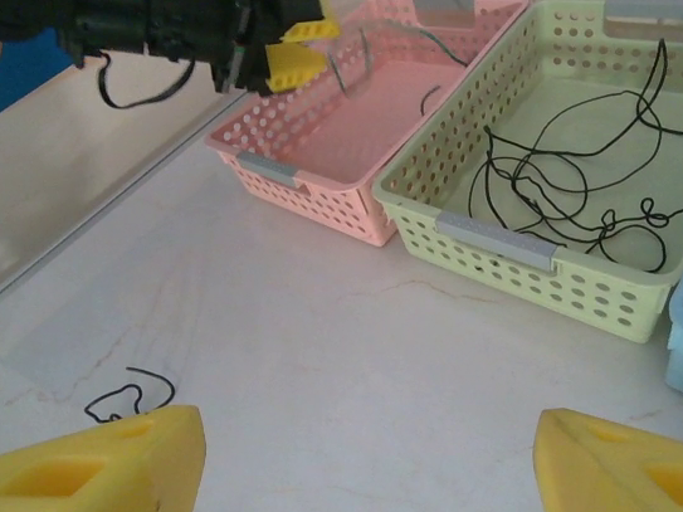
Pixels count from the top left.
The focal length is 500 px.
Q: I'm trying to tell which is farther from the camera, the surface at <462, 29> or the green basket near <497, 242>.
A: the surface at <462, 29>
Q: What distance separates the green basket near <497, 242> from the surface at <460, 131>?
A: 167 millimeters
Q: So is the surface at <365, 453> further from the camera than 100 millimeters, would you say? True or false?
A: true
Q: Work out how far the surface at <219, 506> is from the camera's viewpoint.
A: 335 millimeters
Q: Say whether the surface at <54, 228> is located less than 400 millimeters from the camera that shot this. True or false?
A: false
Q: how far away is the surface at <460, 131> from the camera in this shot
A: 432 millimeters
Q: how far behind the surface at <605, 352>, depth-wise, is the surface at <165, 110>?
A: 419 millimeters
